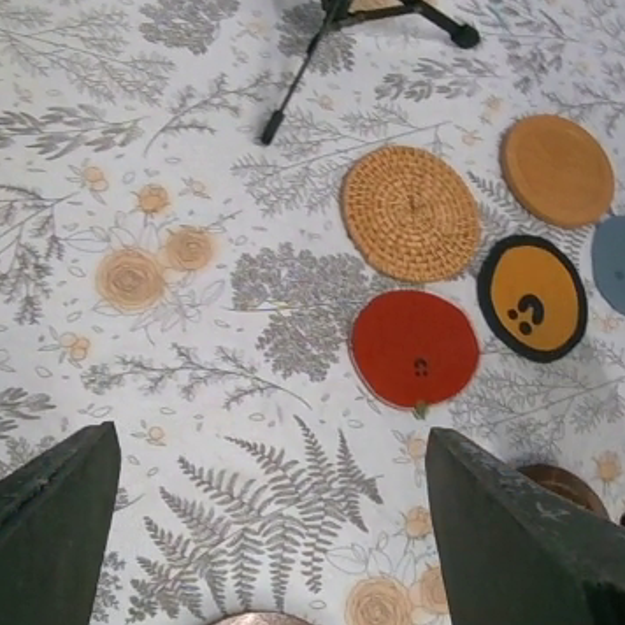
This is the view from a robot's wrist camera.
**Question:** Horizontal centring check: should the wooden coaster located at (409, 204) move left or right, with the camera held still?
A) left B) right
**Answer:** A) left

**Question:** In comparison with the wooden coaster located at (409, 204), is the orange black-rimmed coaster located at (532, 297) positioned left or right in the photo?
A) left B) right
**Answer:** B) right

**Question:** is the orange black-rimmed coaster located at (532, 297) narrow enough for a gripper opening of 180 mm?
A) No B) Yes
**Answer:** B) Yes

